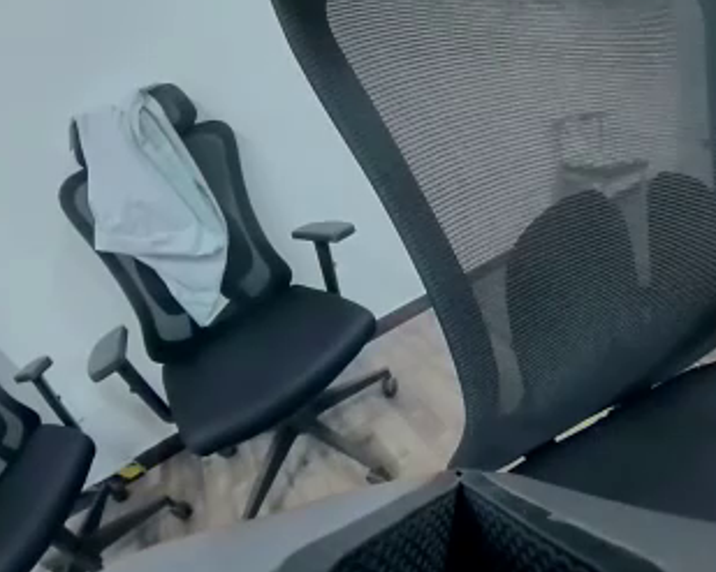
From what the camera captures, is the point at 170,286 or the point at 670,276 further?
the point at 170,286

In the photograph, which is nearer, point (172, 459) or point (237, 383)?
point (237, 383)

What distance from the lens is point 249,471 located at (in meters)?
1.104

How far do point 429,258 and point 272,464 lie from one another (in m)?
0.912

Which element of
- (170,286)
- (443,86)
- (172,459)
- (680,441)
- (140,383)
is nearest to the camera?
(443,86)

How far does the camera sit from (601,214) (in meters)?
0.265

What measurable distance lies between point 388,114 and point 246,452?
4.082 ft

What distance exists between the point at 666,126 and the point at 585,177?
125 mm

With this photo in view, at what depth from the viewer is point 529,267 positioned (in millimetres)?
271

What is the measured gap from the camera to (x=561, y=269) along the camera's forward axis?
0.272 m

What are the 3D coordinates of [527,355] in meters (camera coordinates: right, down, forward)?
(0.147, 0.062, 0.280)

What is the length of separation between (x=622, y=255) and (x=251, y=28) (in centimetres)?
124.5

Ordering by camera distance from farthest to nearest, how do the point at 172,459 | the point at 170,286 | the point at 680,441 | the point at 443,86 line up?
the point at 172,459
the point at 170,286
the point at 680,441
the point at 443,86

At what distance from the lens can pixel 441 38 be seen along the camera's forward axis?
244 millimetres

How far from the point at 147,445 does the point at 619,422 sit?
5.041 feet

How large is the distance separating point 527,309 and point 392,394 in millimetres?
952

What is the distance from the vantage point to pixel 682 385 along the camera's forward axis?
13.68 inches

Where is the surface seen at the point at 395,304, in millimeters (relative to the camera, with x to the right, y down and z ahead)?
(152, 78, 1469)

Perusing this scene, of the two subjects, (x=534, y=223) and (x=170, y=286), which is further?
(x=170, y=286)

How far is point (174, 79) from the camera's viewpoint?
98.1cm

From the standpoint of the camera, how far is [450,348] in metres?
0.267

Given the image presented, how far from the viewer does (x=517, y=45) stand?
0.244 metres

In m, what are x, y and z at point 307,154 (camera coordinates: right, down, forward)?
(-0.183, -0.446, 1.189)
